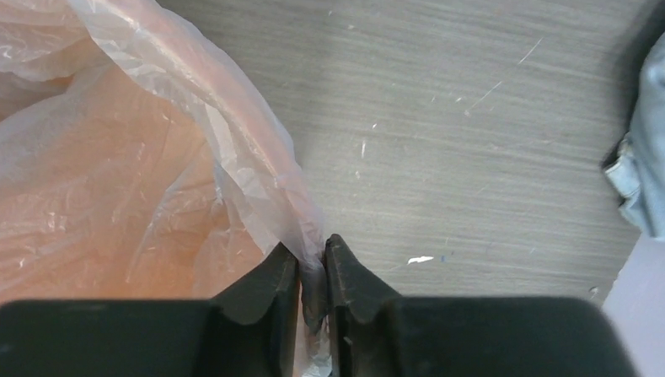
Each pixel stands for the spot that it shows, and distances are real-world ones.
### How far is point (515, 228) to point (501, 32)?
21.7 cm

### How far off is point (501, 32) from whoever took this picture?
34.8 cm

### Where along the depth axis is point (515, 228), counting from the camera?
43.0 cm

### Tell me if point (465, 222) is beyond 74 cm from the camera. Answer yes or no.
no

